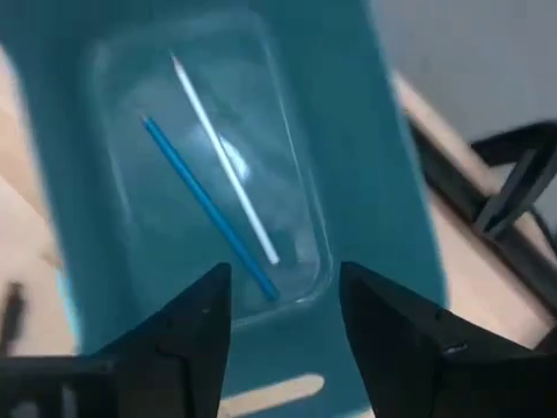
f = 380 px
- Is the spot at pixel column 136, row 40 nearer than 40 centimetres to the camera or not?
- yes
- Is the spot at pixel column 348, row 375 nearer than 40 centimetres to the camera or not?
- yes
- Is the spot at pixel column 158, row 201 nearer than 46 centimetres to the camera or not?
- yes
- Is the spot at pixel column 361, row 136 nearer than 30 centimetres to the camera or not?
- yes
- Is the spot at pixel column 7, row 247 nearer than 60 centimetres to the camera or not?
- yes
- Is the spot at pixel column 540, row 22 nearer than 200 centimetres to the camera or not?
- yes
